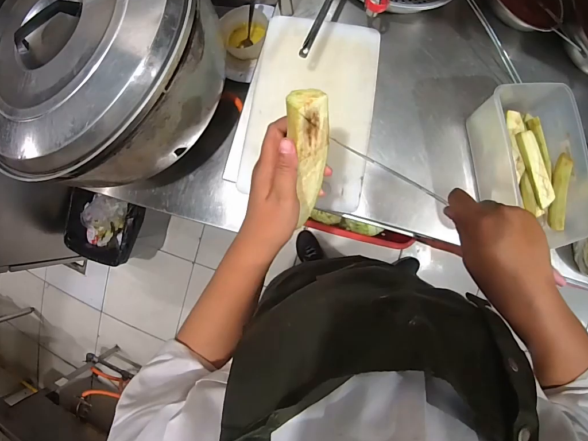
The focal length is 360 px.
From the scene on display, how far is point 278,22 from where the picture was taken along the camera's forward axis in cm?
56.3

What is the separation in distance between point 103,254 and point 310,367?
1057 millimetres

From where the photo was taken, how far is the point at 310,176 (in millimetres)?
343

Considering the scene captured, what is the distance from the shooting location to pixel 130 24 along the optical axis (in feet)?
1.309

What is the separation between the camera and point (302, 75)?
1.843ft

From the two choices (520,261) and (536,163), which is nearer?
(520,261)

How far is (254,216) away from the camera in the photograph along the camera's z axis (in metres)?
0.315

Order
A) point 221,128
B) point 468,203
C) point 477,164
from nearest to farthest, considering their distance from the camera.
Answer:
point 468,203
point 477,164
point 221,128

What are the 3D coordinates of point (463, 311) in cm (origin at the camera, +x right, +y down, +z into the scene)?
(13.8, 7.4, 25.7)

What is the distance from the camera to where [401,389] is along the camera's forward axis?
8.13 inches

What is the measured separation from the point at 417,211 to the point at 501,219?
30.0 centimetres

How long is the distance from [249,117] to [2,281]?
6.404ft

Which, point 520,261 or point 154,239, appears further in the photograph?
point 154,239

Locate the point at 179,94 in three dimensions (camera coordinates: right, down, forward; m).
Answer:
(-0.171, -0.190, 0.493)

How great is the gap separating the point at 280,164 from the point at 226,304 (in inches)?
5.75

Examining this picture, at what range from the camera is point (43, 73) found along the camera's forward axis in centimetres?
40.9

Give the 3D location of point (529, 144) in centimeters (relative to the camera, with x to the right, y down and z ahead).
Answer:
(37.2, -11.1, 45.6)

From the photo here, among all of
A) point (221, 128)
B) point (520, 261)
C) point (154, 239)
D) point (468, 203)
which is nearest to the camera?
point (520, 261)

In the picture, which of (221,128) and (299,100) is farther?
(221,128)

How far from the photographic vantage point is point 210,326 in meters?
0.347

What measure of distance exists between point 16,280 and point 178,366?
186.1 cm

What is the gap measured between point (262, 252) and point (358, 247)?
3.492 feet

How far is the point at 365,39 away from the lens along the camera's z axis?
553 millimetres
